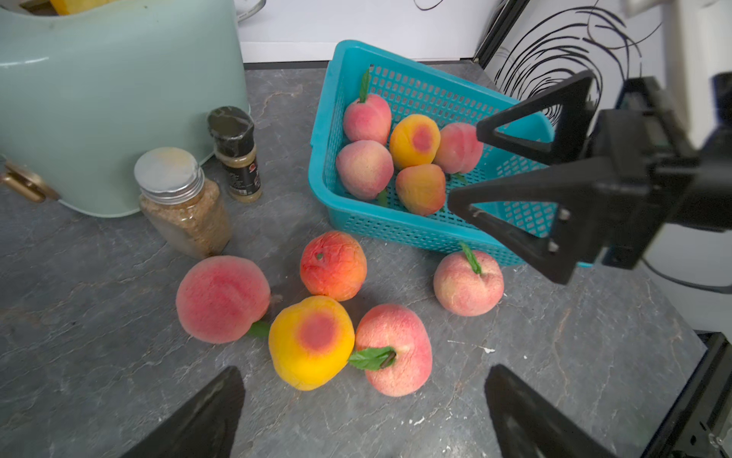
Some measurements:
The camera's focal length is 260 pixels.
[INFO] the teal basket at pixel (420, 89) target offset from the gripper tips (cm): 9 to the right, 9 up, 38 forward
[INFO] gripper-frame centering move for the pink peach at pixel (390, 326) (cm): 2 to the right, 9 down
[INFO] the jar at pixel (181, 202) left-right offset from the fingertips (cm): 14 to the left
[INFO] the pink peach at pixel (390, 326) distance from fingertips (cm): 15
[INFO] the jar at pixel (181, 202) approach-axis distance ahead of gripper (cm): 13
